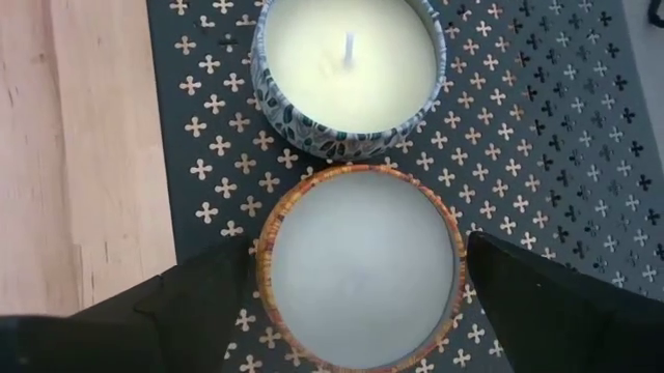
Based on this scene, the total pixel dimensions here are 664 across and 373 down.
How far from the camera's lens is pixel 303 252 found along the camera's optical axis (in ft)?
0.31

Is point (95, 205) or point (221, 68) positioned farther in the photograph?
point (95, 205)

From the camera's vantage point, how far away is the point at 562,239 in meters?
0.15

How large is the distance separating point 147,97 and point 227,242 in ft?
0.70

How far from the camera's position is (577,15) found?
0.16 meters

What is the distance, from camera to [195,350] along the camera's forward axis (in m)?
0.07

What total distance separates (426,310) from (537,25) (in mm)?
143

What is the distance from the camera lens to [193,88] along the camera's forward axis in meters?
0.13

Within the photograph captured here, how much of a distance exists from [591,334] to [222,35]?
0.471ft

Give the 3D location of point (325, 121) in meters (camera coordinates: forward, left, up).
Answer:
(0.097, 0.001, 0.019)

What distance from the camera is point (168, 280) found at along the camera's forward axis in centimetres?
6.8

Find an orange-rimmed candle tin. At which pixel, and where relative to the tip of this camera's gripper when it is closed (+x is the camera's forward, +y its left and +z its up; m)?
[357, 270], offset (-0.012, 0.002, -0.005)

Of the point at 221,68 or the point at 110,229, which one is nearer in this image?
the point at 221,68

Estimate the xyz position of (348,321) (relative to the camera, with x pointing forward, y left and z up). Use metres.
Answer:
(0.094, -0.006, -0.037)

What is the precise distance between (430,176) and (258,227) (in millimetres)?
72

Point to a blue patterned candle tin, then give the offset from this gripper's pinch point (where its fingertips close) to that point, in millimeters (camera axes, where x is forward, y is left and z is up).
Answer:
[349,62], offset (-5, 4, 58)

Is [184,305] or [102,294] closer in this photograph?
[184,305]

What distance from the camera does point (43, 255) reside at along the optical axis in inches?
9.14

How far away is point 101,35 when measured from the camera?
0.835ft
